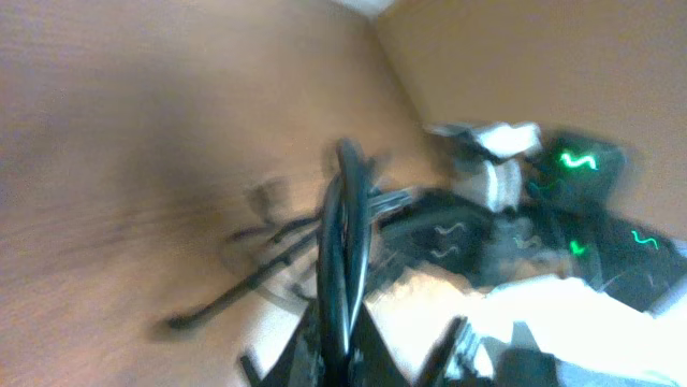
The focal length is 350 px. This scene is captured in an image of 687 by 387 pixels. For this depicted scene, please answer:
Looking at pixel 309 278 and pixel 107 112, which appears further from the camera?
pixel 309 278

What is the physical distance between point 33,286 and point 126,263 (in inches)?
2.14

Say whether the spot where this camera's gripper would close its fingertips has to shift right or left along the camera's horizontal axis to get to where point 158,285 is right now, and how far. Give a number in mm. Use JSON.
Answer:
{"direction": "left", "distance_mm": 147}

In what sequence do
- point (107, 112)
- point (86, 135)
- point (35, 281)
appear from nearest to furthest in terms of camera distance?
point (35, 281) → point (86, 135) → point (107, 112)

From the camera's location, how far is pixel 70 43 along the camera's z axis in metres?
0.298

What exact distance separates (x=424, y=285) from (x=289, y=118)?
1.163 ft

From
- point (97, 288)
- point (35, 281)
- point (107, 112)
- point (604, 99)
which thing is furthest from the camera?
point (604, 99)

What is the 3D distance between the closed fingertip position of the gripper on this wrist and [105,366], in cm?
22.4

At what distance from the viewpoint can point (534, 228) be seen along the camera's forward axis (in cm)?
27.6

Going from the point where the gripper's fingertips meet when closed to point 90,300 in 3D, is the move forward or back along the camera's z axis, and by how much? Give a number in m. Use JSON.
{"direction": "forward", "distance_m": 0.143}

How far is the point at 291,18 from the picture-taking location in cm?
61.2

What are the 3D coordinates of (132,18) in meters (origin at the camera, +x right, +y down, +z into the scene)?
(-0.219, -0.181, 0.356)

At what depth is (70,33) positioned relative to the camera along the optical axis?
11.88 inches

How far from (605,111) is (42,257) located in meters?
0.972

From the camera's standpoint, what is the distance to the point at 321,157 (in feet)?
1.688

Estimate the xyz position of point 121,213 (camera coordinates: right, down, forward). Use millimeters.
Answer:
(-178, 15, 276)

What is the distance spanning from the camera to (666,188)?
0.735 metres

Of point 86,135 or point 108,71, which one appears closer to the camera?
point 86,135

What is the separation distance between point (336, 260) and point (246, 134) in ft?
1.194

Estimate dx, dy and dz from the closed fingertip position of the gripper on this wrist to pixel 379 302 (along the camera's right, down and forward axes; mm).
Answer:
(49, 116, 388)

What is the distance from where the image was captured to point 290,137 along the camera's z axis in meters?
0.479

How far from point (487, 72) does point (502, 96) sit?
71 millimetres

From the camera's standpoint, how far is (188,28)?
41.2 cm

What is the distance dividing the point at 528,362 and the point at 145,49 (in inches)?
22.00

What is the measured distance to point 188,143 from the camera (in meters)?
0.350

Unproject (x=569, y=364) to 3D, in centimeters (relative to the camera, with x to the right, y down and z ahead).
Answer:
(26.8, 20.3, 41.1)

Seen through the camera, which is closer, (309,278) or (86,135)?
(86,135)
